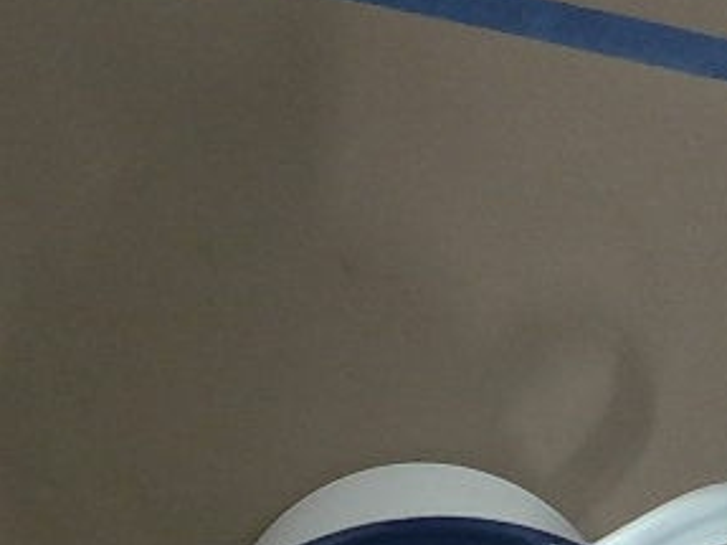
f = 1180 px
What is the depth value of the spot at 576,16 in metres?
0.275 metres.
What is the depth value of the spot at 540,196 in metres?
0.275 metres.
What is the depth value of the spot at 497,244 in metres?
0.276 metres.
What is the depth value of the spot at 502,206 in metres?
0.276 metres.
